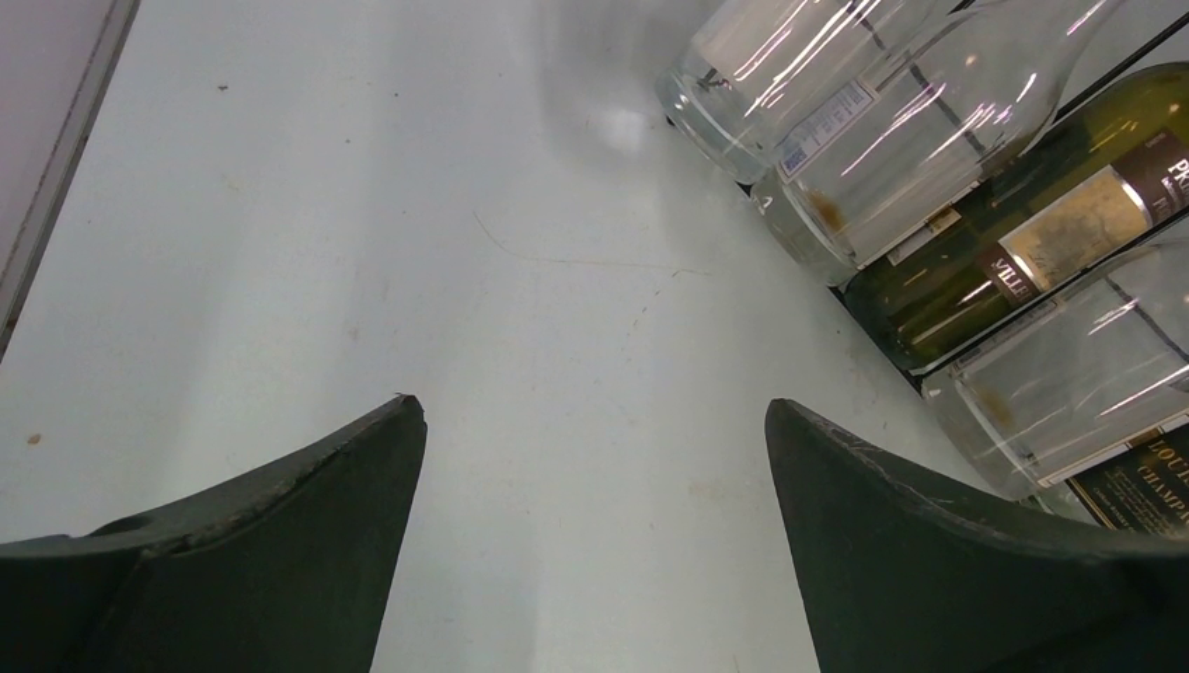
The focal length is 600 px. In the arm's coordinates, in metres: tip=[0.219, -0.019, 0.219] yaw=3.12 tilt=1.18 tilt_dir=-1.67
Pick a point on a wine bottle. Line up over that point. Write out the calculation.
Wine bottle: at (1059, 211)
Where the gripper would land: (526, 472)
Gap right in the picture ≈ 0.268 m
Gap up in the picture ≈ 0.127 m
Picture right, in the arm's axes = (cos(yaw), sin(yaw)) = (cos(3.12), sin(3.12)) = (-1.000, 0.022)
Picture up, in the arm's axes = (-sin(yaw), cos(yaw)) = (-0.022, -1.000)
Move = gap right × picture right + gap up × picture up = 0.268 × (-1.000, 0.022) + 0.127 × (-0.022, -1.000) = (-0.271, -0.121) m
Goal = tip + move = (0.219, -0.019) + (-0.271, -0.121) = (-0.052, -0.140) m
Length of the move = √((-0.271)² + (-0.121)²) = 0.297 m
Lined up to begin with (within 0.02 m)? 0.297 ≥ 0.02, so no
